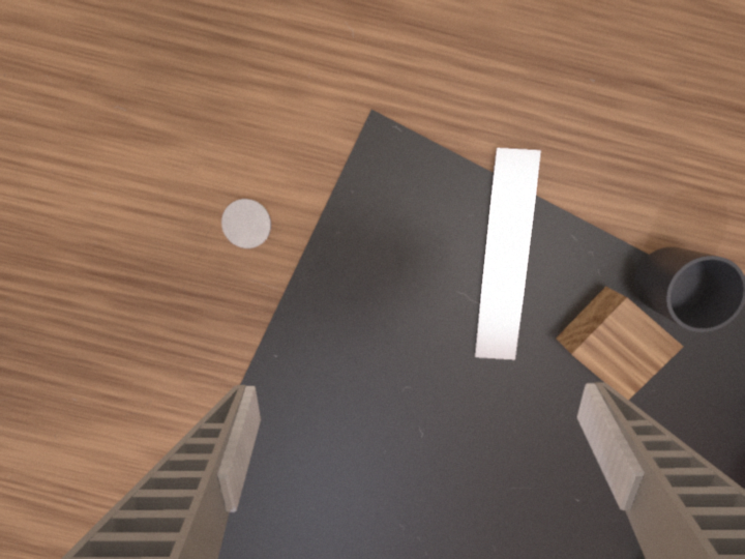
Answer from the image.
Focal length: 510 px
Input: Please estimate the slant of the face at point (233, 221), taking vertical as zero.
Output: Approximately 90°
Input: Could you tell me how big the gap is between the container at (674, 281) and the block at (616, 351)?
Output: Approximately 5 mm
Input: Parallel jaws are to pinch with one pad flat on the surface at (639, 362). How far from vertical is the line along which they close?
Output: Approximately 0°
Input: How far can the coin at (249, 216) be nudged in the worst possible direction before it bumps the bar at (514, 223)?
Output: Approximately 112 mm
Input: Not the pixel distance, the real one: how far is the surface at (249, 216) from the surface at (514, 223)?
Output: Approximately 136 mm
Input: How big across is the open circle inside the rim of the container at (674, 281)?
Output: Approximately 33 mm
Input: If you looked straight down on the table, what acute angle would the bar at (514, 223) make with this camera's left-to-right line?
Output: Approximately 87°
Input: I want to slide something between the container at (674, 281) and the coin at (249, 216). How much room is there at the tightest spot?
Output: Approximately 191 mm
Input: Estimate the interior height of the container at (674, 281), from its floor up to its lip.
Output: Approximately 26 mm
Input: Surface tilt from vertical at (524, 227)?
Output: Approximately 90°
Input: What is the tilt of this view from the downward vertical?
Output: Approximately 12°
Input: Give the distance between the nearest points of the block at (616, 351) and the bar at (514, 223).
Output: Approximately 21 mm
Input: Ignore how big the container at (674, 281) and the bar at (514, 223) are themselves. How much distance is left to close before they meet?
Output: Approximately 57 mm
